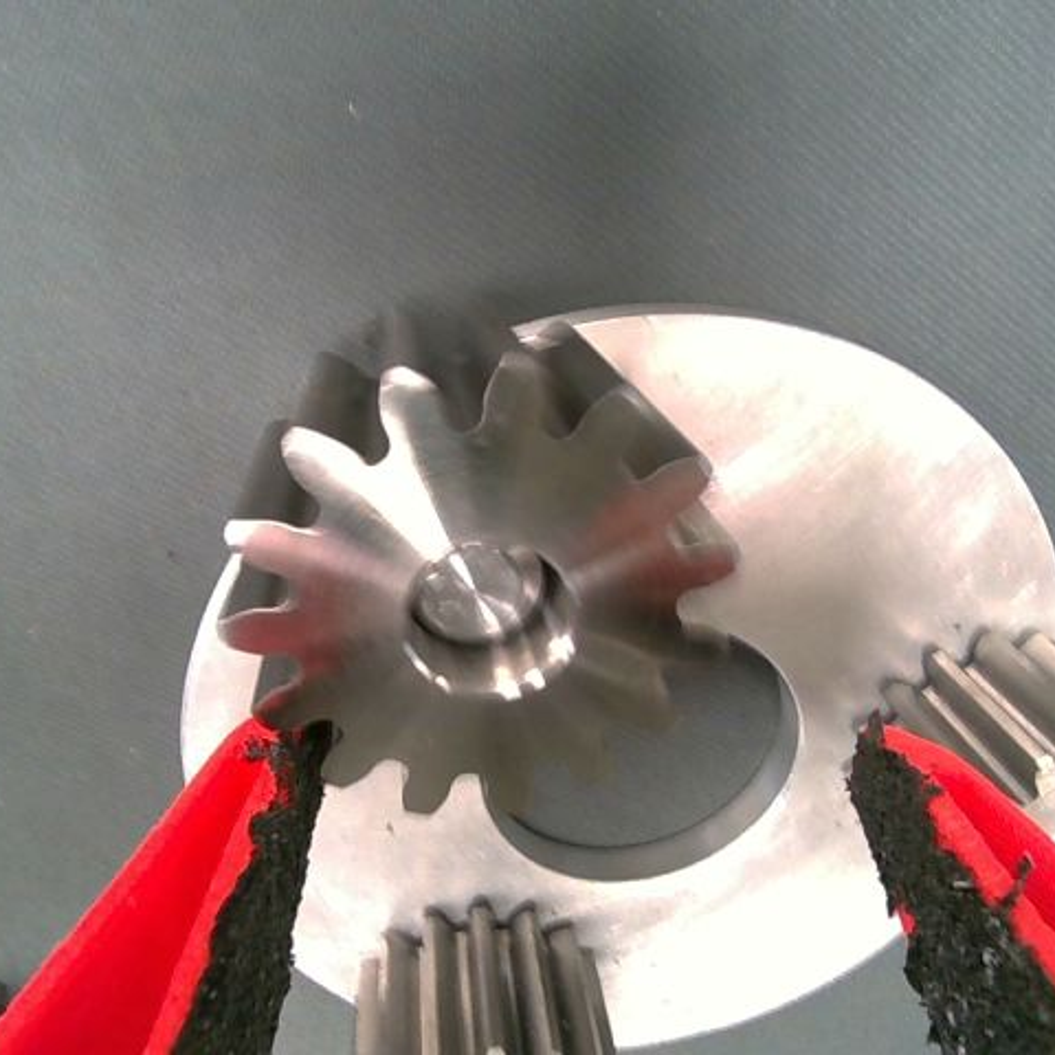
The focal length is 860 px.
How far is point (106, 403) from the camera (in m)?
0.109
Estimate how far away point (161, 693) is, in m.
0.127
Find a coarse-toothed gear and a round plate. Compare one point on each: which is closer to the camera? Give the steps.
Coarse-toothed gear: at (486, 581), depth ≈ 9.2 cm
Round plate: at (886, 528), depth ≈ 11.8 cm
Compare the depths: 9.2 < 11.8
Closer: coarse-toothed gear
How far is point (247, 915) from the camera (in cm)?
7.2
